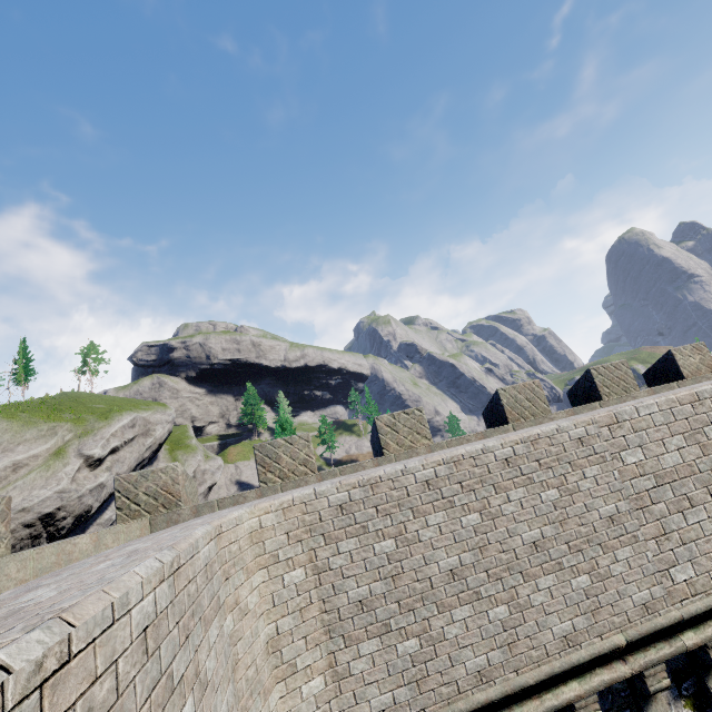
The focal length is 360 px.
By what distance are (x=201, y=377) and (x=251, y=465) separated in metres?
25.1

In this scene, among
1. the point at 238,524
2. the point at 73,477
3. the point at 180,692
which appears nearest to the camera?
the point at 180,692

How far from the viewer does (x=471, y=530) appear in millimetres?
4367

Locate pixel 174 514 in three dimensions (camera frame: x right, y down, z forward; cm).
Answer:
(-381, 332, 745)

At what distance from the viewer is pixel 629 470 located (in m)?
4.90

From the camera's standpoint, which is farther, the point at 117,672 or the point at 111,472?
the point at 111,472

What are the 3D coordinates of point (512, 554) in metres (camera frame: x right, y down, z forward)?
(1.91, 2.43, 4.35)

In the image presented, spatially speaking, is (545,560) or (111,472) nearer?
(545,560)

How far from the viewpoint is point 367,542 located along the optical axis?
4156 millimetres

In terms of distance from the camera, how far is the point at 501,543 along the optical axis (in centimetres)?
437

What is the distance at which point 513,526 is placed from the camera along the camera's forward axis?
14.6ft

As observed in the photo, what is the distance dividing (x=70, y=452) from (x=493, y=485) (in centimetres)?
4213

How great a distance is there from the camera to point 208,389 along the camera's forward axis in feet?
260

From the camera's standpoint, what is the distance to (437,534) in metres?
4.29

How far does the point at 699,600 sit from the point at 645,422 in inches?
88.0

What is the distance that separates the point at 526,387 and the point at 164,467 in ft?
30.6

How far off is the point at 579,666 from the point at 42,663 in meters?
5.37

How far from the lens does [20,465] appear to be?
1245 inches

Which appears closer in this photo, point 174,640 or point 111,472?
point 174,640

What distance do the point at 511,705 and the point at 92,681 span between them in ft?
15.7

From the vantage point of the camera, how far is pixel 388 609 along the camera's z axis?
3.99m

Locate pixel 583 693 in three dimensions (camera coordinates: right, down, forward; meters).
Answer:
(2.62, 3.89, 4.10)

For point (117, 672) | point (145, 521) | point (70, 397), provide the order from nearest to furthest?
point (117, 672) → point (145, 521) → point (70, 397)
